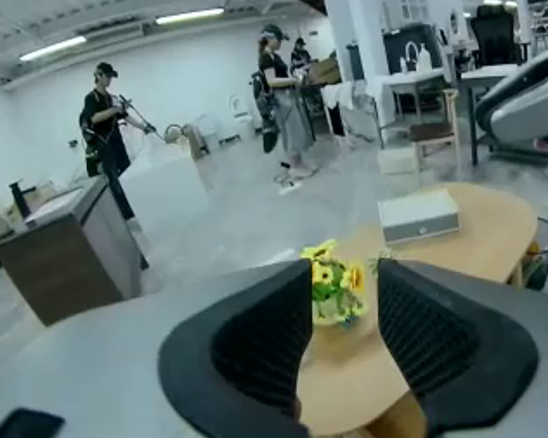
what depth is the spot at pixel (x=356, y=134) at 9.7 feet
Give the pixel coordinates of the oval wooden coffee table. (x=476, y=238)
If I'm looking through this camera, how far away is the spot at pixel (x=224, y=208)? 8.7 feet
